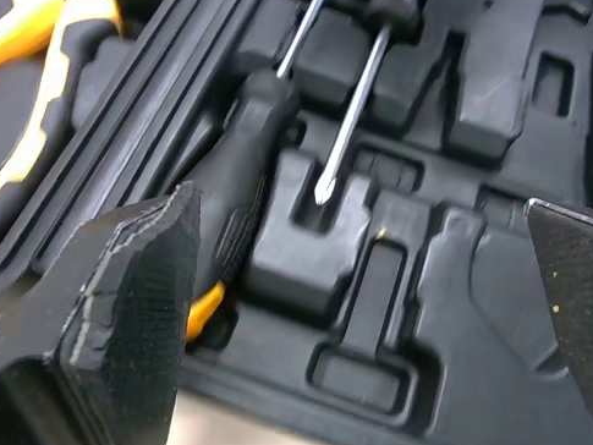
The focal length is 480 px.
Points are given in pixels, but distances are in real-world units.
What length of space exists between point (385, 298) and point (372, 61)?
0.09 m

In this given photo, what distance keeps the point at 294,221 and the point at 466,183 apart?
0.06 metres

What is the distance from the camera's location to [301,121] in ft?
0.56

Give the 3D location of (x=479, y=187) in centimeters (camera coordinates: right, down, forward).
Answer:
(6.3, -1.2, 16.0)

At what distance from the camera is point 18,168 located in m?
0.14

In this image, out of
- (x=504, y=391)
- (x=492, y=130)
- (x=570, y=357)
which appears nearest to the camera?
(x=570, y=357)

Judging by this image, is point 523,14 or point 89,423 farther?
point 523,14

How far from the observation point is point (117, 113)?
157mm

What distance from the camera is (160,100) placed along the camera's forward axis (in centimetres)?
16.0

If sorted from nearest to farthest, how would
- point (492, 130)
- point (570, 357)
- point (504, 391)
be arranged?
point (570, 357) → point (504, 391) → point (492, 130)

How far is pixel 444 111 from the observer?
0.566ft

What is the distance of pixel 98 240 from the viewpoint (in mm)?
71

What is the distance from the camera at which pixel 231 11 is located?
18.2cm

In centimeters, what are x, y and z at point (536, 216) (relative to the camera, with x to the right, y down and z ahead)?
(4.9, -0.1, 9.4)

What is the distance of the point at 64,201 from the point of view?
0.469 ft

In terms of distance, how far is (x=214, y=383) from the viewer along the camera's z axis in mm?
117

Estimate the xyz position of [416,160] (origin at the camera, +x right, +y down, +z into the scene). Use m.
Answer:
(0.041, -0.021, 0.164)

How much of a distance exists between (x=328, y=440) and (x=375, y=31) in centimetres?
14.8

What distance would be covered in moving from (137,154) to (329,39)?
0.08 meters

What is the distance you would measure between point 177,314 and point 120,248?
0.78 inches

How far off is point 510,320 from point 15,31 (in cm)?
18.7

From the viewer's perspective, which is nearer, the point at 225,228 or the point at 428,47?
the point at 225,228

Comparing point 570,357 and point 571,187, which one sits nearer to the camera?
point 570,357
